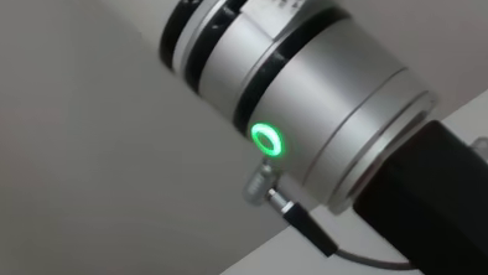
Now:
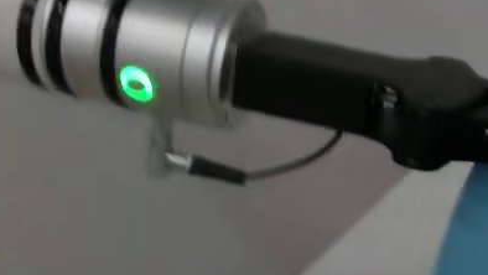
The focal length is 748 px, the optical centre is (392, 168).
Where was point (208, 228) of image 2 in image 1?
hidden
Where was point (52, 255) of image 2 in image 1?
[151, 97]
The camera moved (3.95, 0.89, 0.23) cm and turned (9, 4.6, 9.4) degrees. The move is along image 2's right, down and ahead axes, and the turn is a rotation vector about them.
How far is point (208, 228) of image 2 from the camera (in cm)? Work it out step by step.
Match in image 1: hidden, so can't triangulate
Estimated depth: about 100.1 cm
